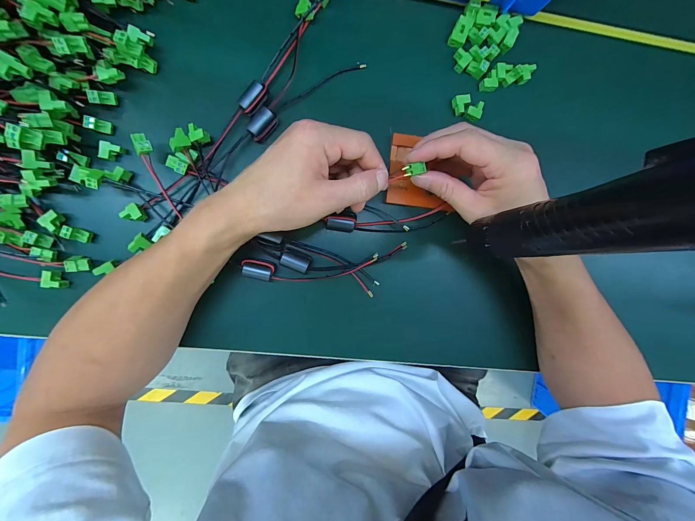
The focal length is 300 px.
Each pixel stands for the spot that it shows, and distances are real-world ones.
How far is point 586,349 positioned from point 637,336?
25.0 centimetres

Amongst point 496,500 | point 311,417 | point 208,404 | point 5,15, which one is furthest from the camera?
point 208,404

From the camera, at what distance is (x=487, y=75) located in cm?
31.4

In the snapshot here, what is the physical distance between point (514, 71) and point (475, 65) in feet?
0.141

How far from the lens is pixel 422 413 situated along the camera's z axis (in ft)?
1.185

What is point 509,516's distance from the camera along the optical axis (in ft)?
0.658

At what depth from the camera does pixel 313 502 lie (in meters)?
0.213

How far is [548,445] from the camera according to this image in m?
0.307

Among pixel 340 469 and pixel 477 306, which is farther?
pixel 477 306

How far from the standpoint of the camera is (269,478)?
243 millimetres

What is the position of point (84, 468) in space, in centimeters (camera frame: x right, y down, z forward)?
(-18.2, 14.4, 20.5)

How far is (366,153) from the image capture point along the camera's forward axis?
241mm

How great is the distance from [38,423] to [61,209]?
0.192m

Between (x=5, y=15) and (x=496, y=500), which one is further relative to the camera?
(x=5, y=15)

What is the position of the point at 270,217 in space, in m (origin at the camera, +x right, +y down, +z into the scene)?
(-0.058, -0.032, 0.222)

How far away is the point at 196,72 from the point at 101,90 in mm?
86

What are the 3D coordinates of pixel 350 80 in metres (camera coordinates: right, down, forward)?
(0.003, -0.187, 0.308)

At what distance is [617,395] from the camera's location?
282 mm

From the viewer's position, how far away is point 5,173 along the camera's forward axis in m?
0.270

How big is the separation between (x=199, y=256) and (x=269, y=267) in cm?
7.8

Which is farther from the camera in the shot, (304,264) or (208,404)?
(208,404)

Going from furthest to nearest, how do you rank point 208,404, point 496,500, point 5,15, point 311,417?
point 208,404
point 311,417
point 5,15
point 496,500

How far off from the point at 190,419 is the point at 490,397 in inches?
43.63
